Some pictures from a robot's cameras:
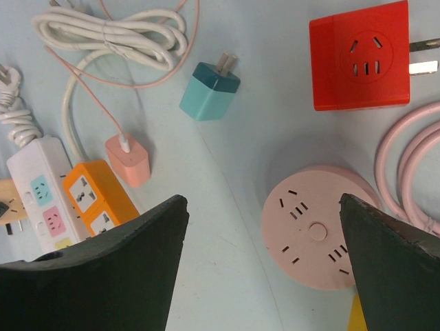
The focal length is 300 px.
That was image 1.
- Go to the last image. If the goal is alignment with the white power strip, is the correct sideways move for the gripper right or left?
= left
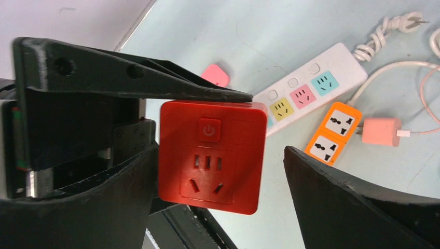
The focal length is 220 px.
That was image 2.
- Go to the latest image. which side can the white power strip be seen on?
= right
